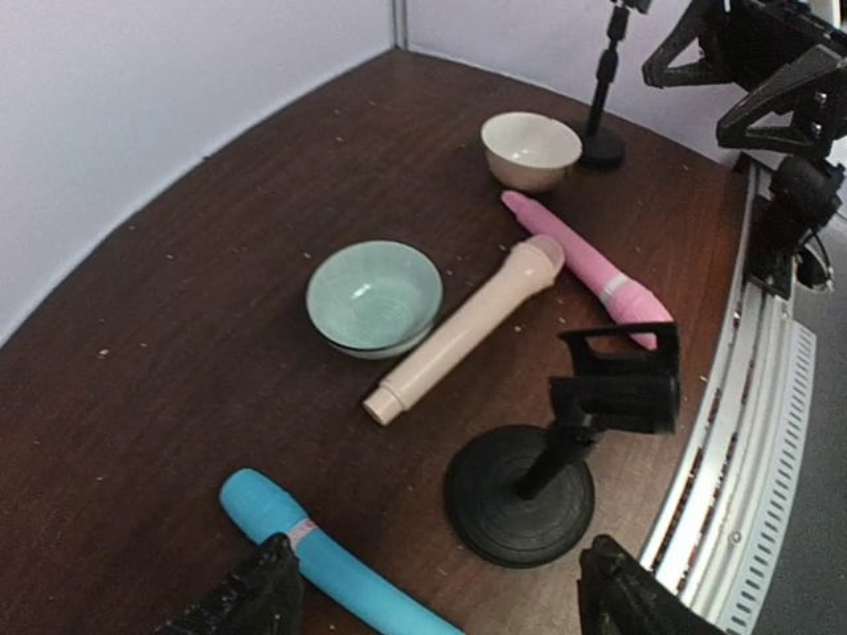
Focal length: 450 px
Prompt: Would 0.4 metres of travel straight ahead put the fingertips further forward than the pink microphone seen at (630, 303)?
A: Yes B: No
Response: A

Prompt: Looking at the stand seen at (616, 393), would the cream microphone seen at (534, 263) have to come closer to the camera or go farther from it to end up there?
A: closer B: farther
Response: A

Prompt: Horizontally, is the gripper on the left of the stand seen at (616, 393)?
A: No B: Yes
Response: B

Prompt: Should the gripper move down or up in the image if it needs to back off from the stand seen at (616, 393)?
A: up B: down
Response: B

